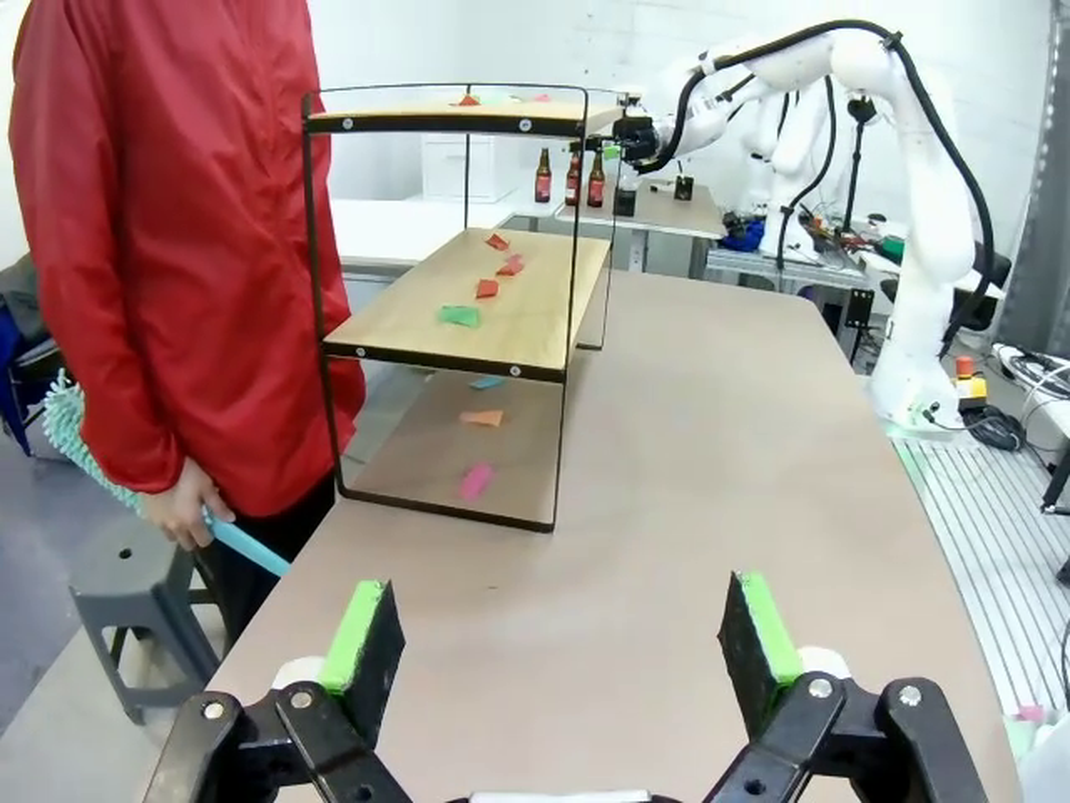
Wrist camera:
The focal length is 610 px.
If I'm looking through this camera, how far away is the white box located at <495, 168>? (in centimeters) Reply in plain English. Approximately 209.2 cm.
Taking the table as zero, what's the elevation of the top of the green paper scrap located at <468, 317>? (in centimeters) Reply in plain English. Its top is 16.4 cm up.
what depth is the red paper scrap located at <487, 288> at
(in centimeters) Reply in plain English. Around 58.3 cm.
